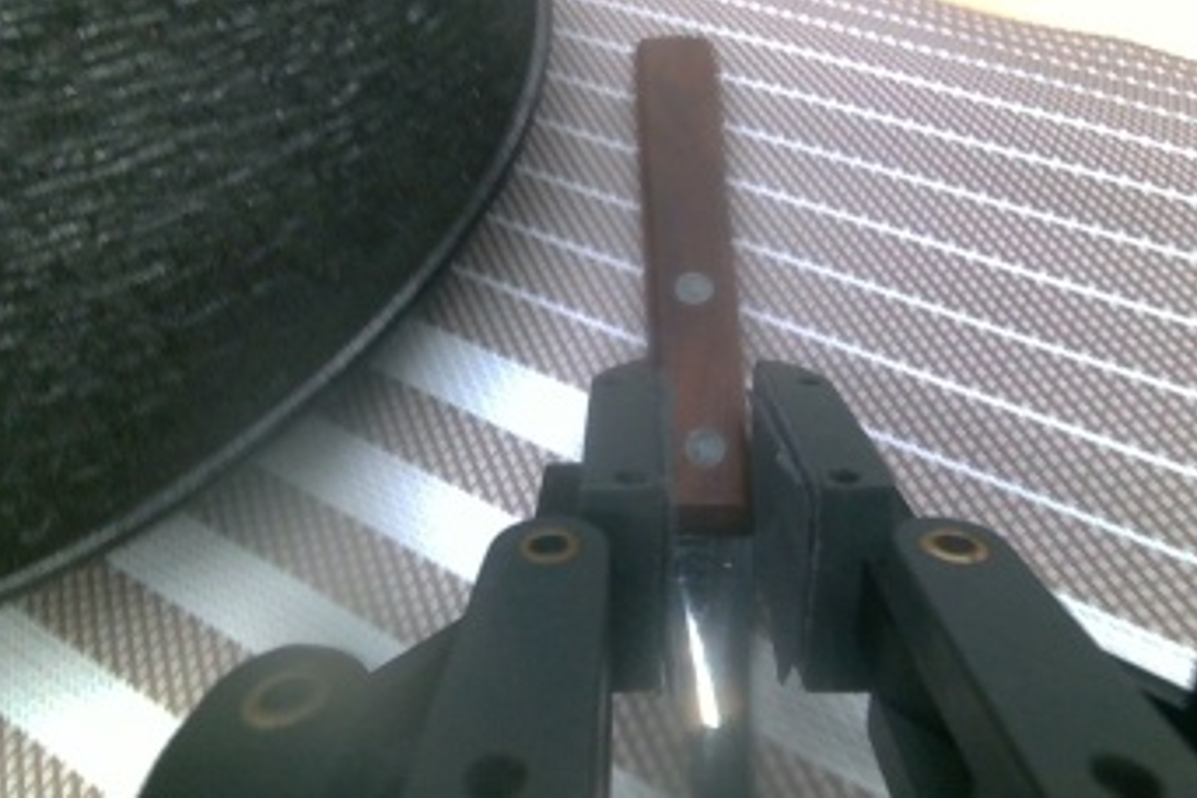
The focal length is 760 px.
To move the striped placemat at (1048,208) toward the middle of the image, do I slide it right or left? Format: JSON
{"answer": "left"}
Turning the picture 90 degrees clockwise into portrait, which half would hold the black textured plate at (208,138), the top or bottom? Format: JSON
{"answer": "top"}
